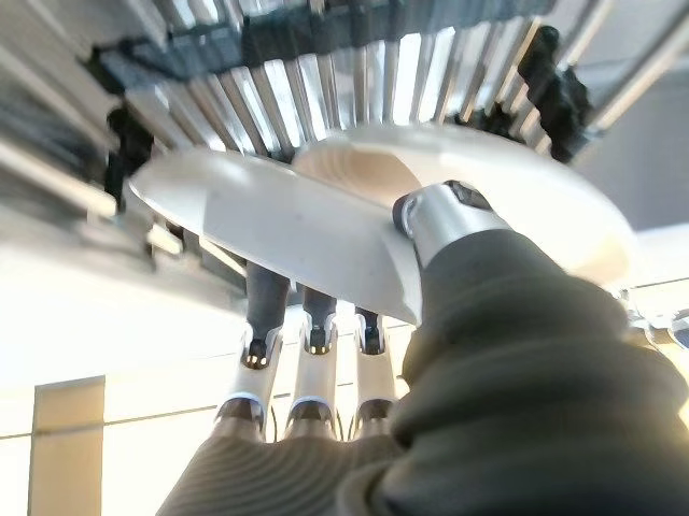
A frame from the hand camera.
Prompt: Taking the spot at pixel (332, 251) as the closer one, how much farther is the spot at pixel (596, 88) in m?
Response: 0.265 meters

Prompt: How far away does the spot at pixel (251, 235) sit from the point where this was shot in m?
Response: 0.104 meters

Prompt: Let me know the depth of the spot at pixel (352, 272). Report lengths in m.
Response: 0.103 meters

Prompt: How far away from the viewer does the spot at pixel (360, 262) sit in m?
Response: 0.103 meters

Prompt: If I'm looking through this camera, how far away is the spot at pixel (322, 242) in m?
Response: 0.103 meters

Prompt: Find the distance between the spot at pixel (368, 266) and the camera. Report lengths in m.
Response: 0.103 meters

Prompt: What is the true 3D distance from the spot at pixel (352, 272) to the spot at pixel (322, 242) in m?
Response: 0.013 meters

